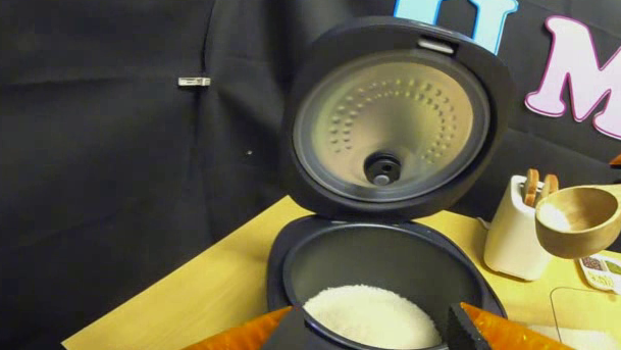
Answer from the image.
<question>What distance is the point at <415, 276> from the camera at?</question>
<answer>I'd estimate 36.7 cm.</answer>
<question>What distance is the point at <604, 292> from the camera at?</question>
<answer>I'd estimate 42.2 cm.</answer>
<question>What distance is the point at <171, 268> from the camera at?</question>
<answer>I'd estimate 95.2 cm.</answer>
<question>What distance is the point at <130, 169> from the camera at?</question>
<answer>I'd estimate 74.3 cm.</answer>
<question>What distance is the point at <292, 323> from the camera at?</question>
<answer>I'd estimate 13.3 cm.</answer>
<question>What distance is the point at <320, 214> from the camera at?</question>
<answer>I'd estimate 38.0 cm.</answer>
